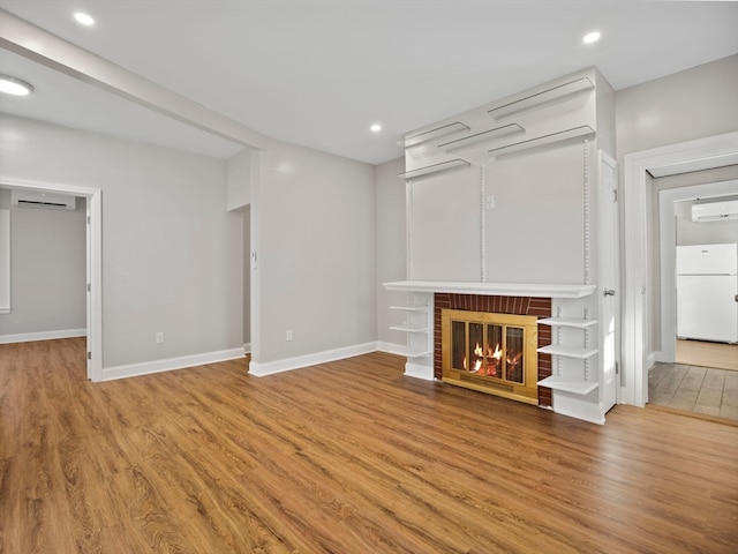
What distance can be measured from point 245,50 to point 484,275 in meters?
2.74

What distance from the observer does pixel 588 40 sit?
101 inches

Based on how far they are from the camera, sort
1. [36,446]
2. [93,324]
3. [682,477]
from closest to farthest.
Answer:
[682,477]
[36,446]
[93,324]

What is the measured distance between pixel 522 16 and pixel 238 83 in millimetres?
2221

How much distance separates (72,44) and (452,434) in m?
3.81

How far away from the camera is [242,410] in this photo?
320 centimetres

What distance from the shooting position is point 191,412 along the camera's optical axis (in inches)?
124

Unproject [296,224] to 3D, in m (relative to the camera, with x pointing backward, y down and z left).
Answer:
(-4.66, -0.66, 0.91)

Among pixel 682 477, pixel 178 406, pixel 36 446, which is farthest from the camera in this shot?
pixel 178 406

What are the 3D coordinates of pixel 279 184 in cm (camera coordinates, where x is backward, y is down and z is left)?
(-448, -113, 108)

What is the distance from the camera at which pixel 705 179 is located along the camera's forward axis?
3824 millimetres

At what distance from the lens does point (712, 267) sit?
6000mm

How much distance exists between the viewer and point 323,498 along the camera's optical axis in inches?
76.1

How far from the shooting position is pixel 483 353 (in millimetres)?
3592

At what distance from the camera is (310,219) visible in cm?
480

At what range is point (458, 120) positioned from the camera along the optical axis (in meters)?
3.73

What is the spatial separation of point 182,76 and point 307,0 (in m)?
1.41

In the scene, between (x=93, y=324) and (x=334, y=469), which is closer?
(x=334, y=469)

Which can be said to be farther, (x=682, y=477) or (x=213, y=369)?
(x=213, y=369)

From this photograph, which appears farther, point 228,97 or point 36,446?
point 228,97

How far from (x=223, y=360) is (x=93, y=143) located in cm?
301

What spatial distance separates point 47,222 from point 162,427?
253 inches

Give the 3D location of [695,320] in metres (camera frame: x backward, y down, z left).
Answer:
(-6.08, 0.71, -5.38)
